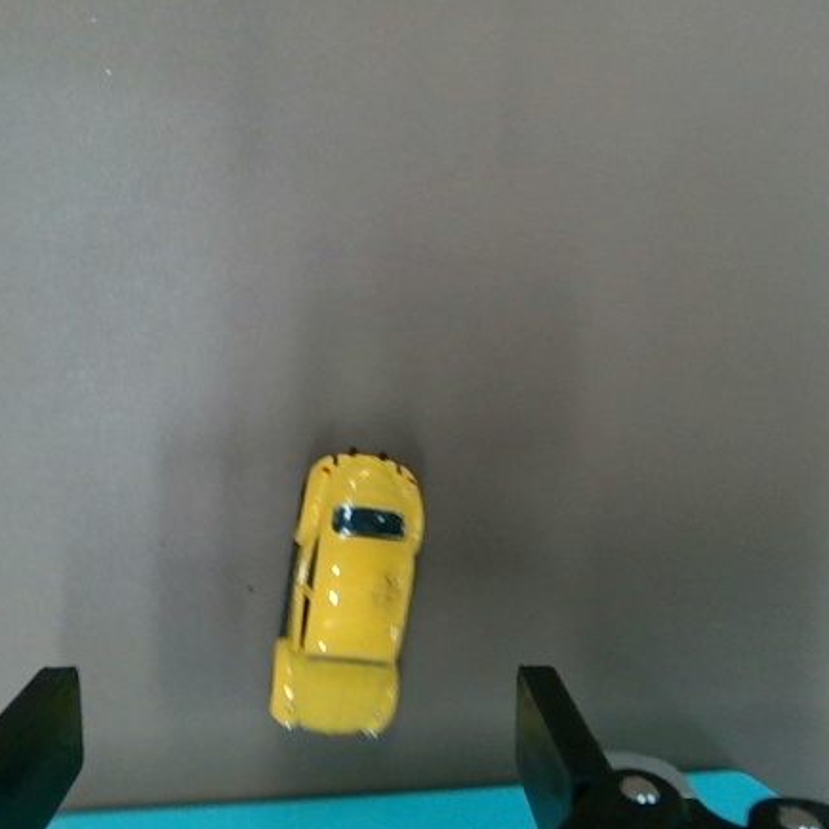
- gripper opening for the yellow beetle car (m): 0.044
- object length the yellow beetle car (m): 0.102
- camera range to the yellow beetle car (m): 0.258
